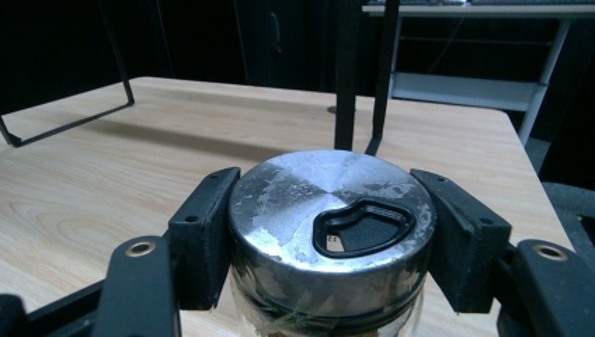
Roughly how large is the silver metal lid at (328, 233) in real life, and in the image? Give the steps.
True size ≈ 4.7 cm
Edges: (233, 233), (431, 233)
Size in pixels = 431 − 233 = 198 px
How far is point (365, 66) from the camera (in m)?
2.027
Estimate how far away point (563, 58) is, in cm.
141.3
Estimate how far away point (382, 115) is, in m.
0.385
